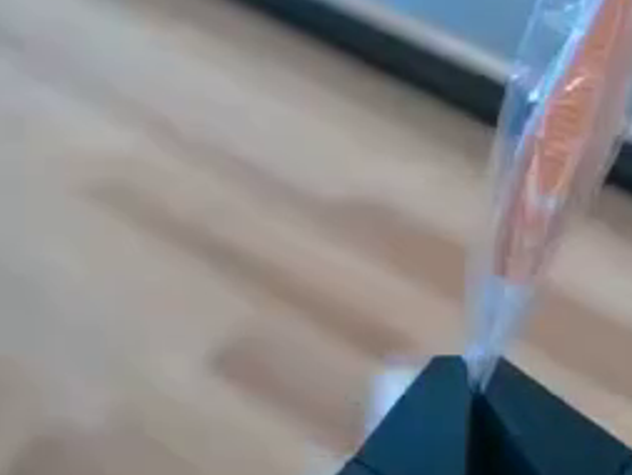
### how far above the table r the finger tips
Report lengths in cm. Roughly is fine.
24 centimeters

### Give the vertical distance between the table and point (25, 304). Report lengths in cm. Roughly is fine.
0 centimeters

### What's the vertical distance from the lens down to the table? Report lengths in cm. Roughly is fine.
35 centimeters

